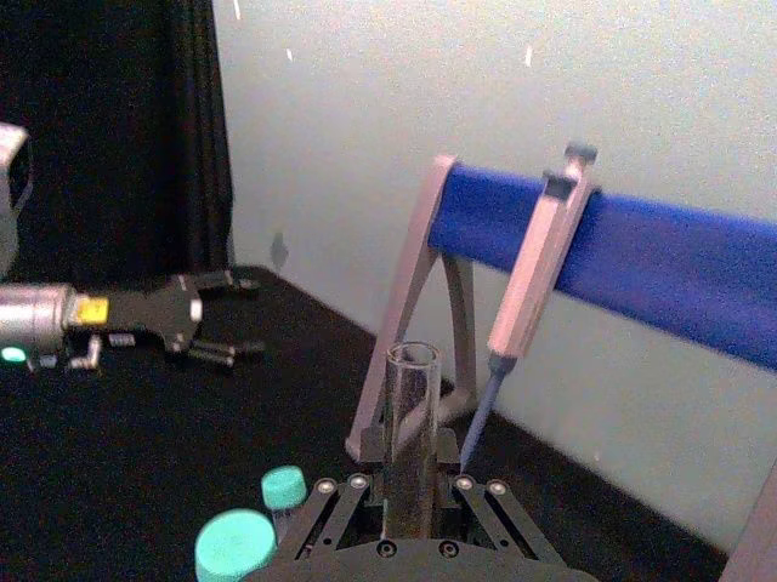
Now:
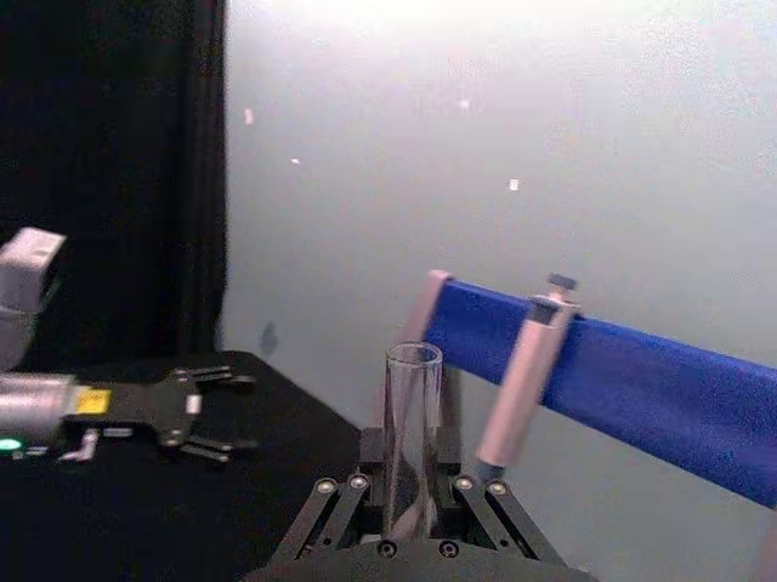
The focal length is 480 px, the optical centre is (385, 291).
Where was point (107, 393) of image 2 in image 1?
[107, 301]
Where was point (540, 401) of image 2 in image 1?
[555, 287]
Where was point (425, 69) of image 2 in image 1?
out of view
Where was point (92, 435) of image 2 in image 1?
[97, 343]
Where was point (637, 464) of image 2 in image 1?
[657, 353]
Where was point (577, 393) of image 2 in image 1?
[594, 276]
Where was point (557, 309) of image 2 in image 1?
[574, 185]
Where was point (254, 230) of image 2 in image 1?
[254, 137]
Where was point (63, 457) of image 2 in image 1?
[72, 366]
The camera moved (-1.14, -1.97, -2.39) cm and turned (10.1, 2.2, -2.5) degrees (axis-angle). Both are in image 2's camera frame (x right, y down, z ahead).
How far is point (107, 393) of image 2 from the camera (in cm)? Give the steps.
In image 1: (107, 301)
Lens distortion: small
Corrected for the turn = (107, 301) rotated by (-10.1, -2.2, 2.5) degrees = (75, 375)
Shift in x = 75 - 107 = -32 px
Pixels from centre = 75 - 385 = -310 px
Depth = (focal length · move right - pixels from centre · move ahead) / shift = (480 · (-1.14) - (-310) · (-2.39)) / (-32) = (-547.2 - 740.9) / (-32) = -1288.1 / (-32) = 40.3 cm
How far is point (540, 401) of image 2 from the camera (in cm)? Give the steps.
In image 1: (555, 287)
Lens distortion: small
Corrected for the turn = (555, 287) rotated by (-10.1, -2.2, 2.5) degrees = (535, 379)
Shift in y = 379 - 401 = -22 px
Pixels from centre = 379 - 291 = 88 px
Depth = (focal length · move down - pixels from centre · move ahead) / shift = (480 · (-1.97) - 88 · (-2.39)) / (-22) = (-945.6 - (-210.32)) / (-22) = -735.28 / (-22) = 33.4 cm
